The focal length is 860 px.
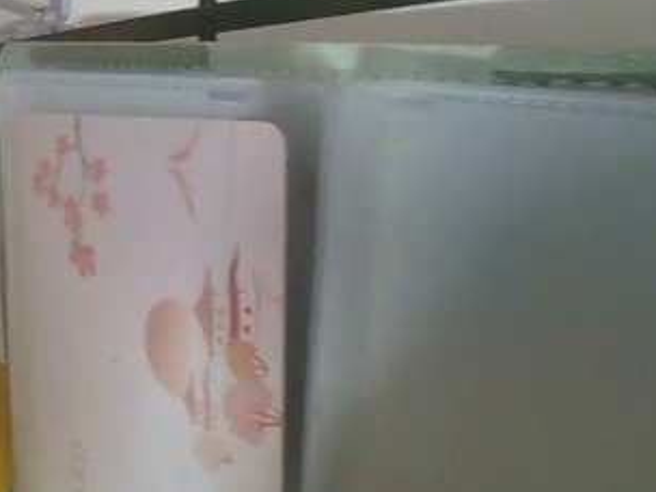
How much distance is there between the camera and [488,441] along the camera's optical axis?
0.09m

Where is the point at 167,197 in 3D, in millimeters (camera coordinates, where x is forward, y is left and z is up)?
(111, 21, 6)

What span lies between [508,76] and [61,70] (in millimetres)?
73

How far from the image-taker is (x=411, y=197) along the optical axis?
0.295 ft

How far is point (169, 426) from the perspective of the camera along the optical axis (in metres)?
0.12

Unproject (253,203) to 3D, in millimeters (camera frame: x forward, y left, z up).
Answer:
(102, 9, 5)

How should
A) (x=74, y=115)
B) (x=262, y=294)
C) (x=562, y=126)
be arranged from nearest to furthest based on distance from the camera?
(x=562, y=126)
(x=262, y=294)
(x=74, y=115)

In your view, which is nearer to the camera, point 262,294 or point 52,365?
point 262,294

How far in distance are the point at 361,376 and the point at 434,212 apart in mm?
21

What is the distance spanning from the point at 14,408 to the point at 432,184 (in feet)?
0.29

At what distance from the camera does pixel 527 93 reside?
8.2cm

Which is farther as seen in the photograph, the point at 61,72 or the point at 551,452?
the point at 61,72

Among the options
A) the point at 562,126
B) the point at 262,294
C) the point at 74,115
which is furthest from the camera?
the point at 74,115

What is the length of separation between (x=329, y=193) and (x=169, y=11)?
4.5 centimetres

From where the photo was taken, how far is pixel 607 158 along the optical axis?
7.7 cm

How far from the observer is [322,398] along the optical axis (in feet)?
0.33

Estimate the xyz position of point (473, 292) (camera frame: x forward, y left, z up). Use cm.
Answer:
(8.6, -1.4, -0.5)

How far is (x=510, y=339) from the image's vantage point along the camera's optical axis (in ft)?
0.28

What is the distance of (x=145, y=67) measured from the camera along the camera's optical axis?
0.401 feet

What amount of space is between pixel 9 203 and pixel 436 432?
0.08 m

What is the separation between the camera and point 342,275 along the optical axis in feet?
0.32

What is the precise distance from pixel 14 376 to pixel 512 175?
93mm

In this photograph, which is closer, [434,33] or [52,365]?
[434,33]
